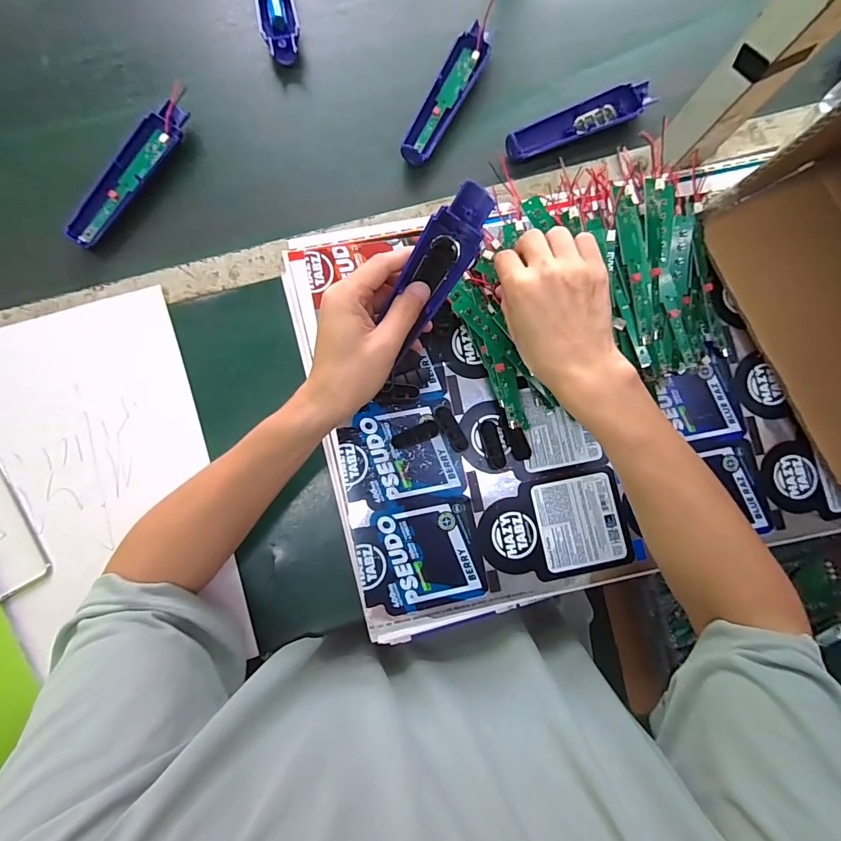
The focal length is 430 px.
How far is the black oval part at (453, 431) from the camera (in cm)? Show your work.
Endpoints: (438, 406), (463, 451)
Physical size ≈ 5.0 cm
Size in the image = √((463 − 438)² + (451 − 406)²) = 51 px
Depth = focal length × physical size / size in the image = 430 × 5.0 / 51 = 42.2 cm
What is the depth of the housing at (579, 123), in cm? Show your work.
Endpoints: (505, 150), (649, 93)
Physical size ≈ 16.7 cm
Size in the image = √((649 − 505)² + (150 − 93)²) = 155 px
Depth = focal length × physical size / size in the image = 430 × 16.7 / 155 = 46.3 cm
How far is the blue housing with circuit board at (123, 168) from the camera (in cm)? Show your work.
Endpoints: (184, 89), (66, 234)
Physical size ≈ 18.7 cm
Size in the image = √((184 − 66)² + (234 − 89)²) = 187 px
Depth = focal length × physical size / size in the image = 430 × 18.7 / 187 = 43.0 cm
